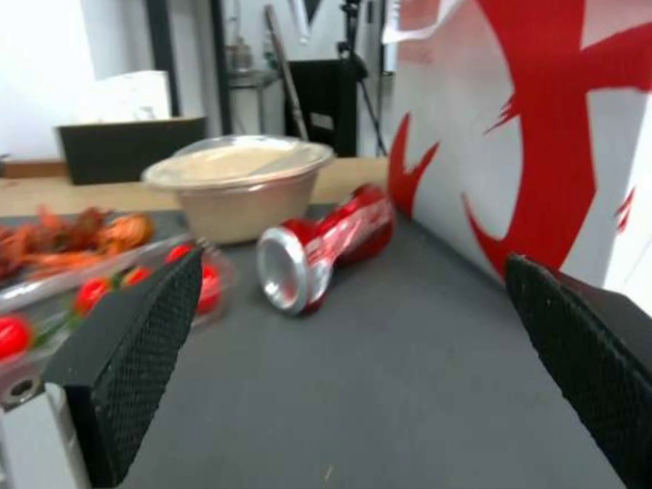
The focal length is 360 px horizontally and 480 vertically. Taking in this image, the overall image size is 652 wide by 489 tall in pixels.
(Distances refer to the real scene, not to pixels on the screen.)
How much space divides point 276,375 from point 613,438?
0.635 feet

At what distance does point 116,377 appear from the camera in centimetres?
7.1

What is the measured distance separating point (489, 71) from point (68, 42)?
70.8 cm

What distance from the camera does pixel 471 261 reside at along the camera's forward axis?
1.163 feet

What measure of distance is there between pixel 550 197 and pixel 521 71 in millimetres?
72

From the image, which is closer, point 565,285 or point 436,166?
point 565,285

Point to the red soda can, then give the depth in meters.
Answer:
(327, 244), 0.302 meters

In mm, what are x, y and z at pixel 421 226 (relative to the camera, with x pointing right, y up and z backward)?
(113, 16, -434)

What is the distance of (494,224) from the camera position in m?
0.31

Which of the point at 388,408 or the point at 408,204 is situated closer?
the point at 388,408

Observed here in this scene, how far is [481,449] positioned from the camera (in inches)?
7.69

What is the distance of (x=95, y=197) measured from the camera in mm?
578

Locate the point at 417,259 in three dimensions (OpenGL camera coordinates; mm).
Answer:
(93, -12, -370)

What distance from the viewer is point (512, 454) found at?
193 mm

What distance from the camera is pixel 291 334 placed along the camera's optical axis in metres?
0.28

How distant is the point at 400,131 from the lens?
1.413 feet

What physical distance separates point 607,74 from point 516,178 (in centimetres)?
7.7

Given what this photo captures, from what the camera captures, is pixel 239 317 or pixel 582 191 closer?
pixel 582 191
